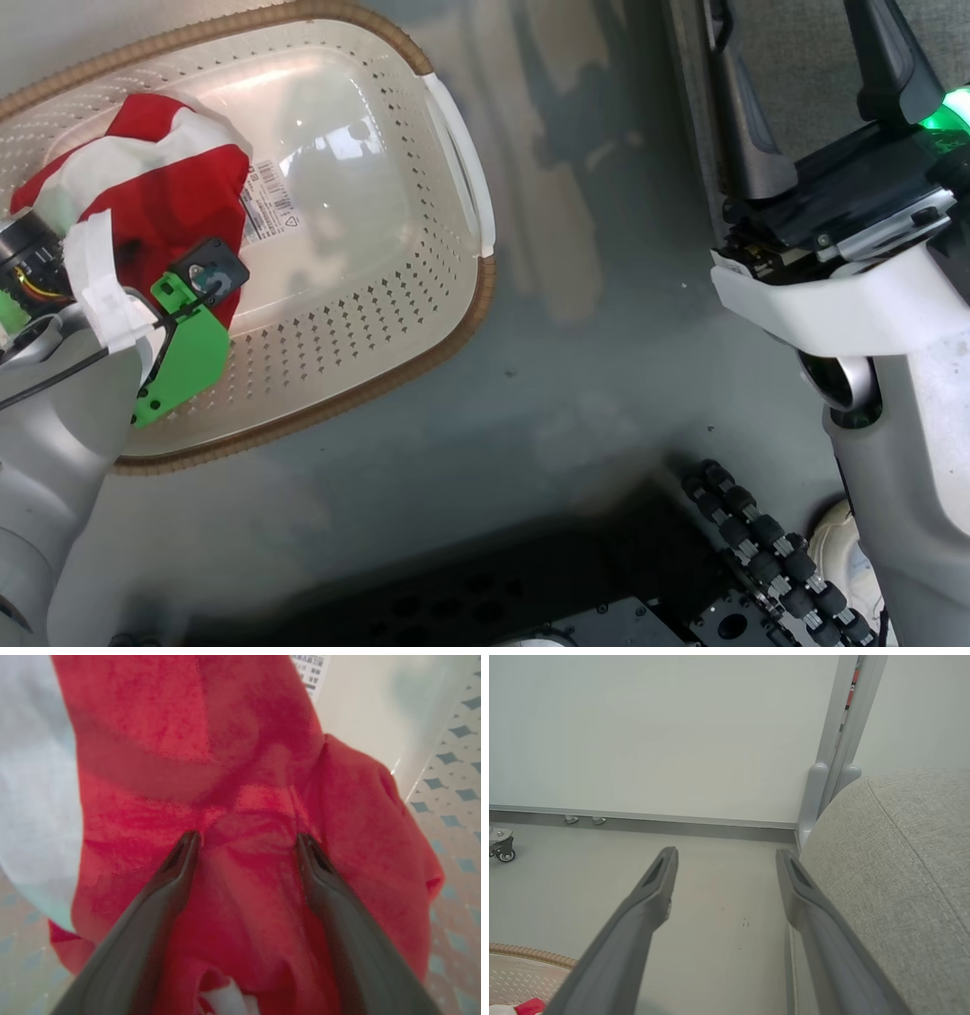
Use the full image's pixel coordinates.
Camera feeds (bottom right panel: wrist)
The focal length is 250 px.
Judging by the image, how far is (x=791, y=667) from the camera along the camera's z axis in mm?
428

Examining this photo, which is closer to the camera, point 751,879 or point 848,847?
point 848,847

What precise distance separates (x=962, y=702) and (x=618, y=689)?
25.18 inches

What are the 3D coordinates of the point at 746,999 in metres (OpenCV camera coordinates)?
(0.027, 0.254, 0.379)

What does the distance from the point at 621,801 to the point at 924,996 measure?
0.647 metres

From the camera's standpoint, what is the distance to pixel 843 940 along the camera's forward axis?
0.068 meters

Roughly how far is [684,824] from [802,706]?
438mm

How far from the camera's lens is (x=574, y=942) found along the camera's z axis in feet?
1.430

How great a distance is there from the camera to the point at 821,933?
0.071 meters

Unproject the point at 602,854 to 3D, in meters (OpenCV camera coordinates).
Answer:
(-0.329, 0.052, 0.624)

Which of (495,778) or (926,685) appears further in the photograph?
(495,778)

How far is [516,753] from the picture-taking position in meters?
0.557

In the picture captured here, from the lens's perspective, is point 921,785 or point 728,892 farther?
point 728,892

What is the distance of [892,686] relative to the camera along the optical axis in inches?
17.11

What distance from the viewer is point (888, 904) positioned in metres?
0.161

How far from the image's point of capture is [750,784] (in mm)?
570

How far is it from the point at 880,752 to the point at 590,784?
0.662 metres
